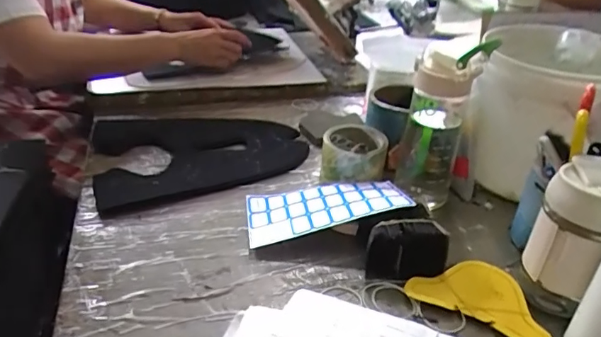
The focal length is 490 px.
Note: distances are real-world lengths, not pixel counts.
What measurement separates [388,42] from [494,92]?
25.6cm

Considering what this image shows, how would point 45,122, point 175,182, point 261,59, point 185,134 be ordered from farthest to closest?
point 261,59 > point 45,122 > point 185,134 > point 175,182

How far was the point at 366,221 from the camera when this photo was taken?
57.6 centimetres

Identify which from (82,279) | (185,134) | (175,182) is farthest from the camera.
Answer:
(185,134)

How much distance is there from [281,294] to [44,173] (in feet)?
1.157

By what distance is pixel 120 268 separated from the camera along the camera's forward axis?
0.537m

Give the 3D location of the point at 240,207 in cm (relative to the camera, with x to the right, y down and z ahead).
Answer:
(-7.9, 5.1, 64.3)

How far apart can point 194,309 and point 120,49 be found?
525mm

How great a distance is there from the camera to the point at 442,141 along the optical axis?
61.2cm

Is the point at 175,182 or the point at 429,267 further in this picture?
the point at 175,182

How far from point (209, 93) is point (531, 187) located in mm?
561

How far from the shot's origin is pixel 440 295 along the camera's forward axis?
0.515 meters

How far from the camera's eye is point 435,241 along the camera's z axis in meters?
0.527

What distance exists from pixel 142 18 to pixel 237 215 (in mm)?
675

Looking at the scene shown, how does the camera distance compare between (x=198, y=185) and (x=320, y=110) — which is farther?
(x=320, y=110)

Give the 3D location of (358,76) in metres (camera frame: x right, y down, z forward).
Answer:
(0.123, -0.195, 1.038)

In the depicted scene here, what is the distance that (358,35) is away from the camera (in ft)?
3.529

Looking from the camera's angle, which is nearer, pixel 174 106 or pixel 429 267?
pixel 429 267

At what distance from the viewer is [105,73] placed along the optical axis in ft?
2.711

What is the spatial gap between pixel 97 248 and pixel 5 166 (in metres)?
0.170

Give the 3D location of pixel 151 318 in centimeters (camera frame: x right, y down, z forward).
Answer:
(-14.8, 14.9, 48.6)

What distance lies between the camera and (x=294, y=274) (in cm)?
54.7

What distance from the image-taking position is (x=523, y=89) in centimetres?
59.7
